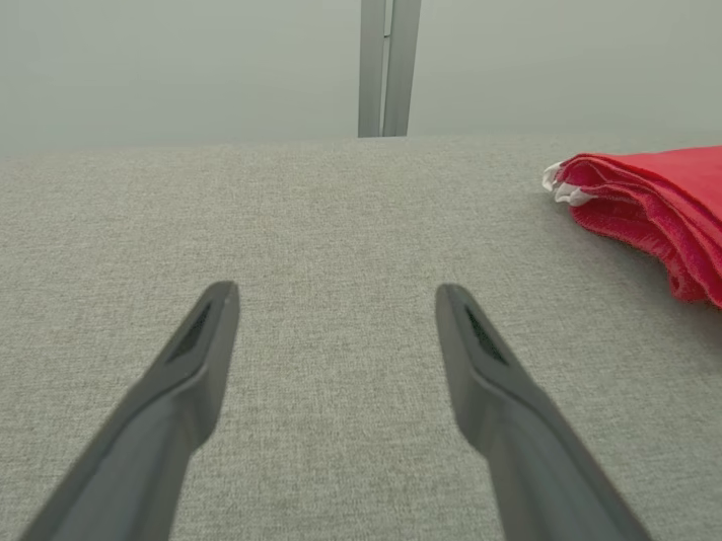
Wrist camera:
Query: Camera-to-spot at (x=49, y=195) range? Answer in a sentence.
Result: As far as I can tell, the spot at (x=49, y=195) is 336 millimetres from the camera.
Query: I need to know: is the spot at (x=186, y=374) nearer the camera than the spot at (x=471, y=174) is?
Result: Yes
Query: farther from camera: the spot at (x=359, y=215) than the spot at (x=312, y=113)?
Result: No
